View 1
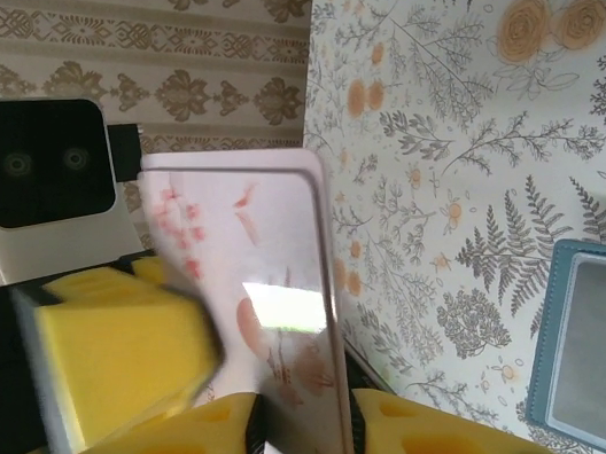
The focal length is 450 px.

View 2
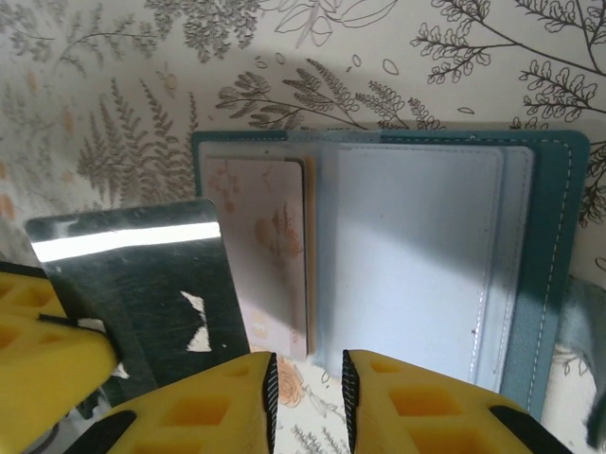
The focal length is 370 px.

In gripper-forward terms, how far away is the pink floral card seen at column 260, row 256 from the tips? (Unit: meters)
0.069

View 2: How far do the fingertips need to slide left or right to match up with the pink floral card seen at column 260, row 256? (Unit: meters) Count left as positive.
+0.020

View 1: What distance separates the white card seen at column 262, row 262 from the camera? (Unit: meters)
0.083

